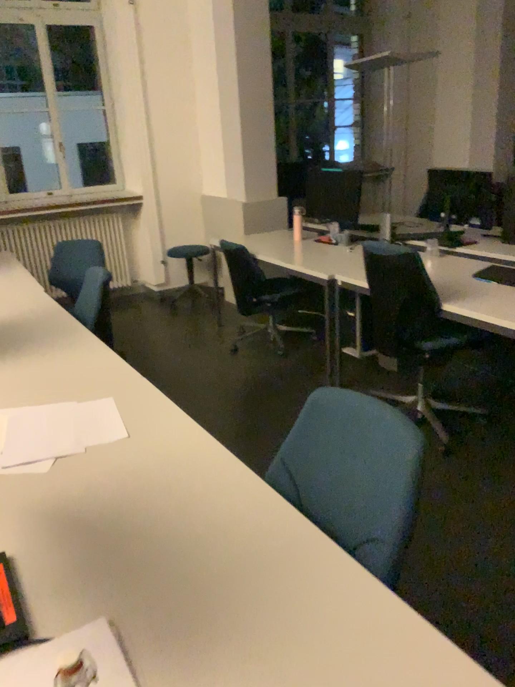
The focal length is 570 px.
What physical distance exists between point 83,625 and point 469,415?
99.2 inches

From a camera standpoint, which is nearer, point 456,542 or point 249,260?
point 456,542

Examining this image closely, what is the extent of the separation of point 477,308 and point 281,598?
190 centimetres

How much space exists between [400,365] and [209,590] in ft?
6.95

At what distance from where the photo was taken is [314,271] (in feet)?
11.2

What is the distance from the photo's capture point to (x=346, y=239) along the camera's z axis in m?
4.37

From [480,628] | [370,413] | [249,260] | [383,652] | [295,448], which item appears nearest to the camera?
[383,652]

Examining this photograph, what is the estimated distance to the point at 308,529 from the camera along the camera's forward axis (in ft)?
3.90

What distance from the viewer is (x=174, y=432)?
1611 mm

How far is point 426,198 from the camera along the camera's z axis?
398 cm

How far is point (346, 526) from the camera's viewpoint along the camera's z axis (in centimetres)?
121

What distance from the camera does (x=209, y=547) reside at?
3.77 feet

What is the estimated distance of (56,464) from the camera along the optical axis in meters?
1.48

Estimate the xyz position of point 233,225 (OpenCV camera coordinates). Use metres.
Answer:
(-0.20, -0.95, 4.95)

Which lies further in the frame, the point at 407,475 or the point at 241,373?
the point at 241,373

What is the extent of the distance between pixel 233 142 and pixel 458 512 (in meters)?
3.61

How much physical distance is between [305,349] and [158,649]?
11.0 ft

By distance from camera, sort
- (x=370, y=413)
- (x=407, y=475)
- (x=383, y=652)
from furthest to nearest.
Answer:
(x=370, y=413)
(x=407, y=475)
(x=383, y=652)

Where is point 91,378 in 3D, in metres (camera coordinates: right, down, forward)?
(-0.57, 0.15, 2.00)

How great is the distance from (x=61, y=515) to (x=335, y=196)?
133 inches

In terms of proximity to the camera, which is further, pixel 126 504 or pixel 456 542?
pixel 456 542

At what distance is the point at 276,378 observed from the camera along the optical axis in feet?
12.2

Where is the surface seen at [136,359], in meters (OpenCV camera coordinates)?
(-0.85, 0.17, 4.09)
